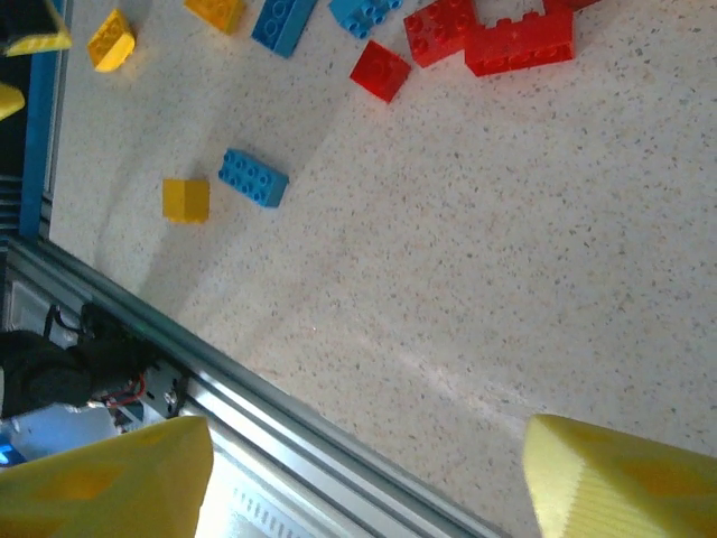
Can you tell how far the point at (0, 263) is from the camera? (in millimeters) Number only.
665

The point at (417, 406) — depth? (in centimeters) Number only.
35.8

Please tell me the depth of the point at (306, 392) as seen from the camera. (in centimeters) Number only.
41.2

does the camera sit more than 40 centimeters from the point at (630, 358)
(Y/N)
N

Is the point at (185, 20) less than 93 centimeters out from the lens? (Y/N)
Y

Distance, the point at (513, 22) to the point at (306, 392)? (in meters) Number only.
0.336

